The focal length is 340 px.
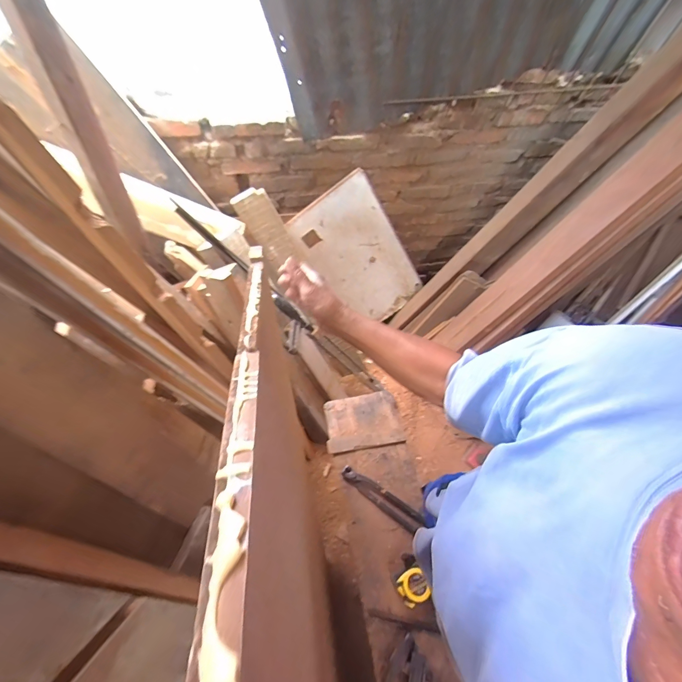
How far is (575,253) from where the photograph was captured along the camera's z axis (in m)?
1.161

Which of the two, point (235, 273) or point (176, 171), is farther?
point (176, 171)

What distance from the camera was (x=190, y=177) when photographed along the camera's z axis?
1064mm

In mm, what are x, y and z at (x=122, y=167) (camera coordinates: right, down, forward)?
(-631, -500, 990)

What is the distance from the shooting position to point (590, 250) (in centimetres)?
118.3

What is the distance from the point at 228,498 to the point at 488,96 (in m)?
1.323

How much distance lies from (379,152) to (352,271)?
1.472 ft

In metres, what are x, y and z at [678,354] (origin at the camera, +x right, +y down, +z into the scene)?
(0.193, 0.008, 0.196)

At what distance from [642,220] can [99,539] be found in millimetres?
1674

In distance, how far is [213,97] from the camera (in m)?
1.058

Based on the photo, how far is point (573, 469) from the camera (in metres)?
0.231

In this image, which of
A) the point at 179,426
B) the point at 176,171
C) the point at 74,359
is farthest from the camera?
the point at 176,171

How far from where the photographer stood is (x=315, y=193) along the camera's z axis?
1.254 meters

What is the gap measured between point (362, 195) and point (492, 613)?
120.5cm

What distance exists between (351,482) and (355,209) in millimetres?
930

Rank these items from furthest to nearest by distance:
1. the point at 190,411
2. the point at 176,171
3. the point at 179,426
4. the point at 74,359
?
the point at 176,171 > the point at 190,411 > the point at 179,426 > the point at 74,359

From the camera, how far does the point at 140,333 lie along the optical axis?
2.150 ft

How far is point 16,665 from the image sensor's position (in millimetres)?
368

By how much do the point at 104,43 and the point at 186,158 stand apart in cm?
35.0

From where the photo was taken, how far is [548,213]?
4.110ft

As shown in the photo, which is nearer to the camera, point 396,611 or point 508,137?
point 396,611

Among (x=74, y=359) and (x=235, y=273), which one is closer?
(x=74, y=359)

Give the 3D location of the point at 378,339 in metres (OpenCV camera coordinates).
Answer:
(0.059, -0.003, 0.544)
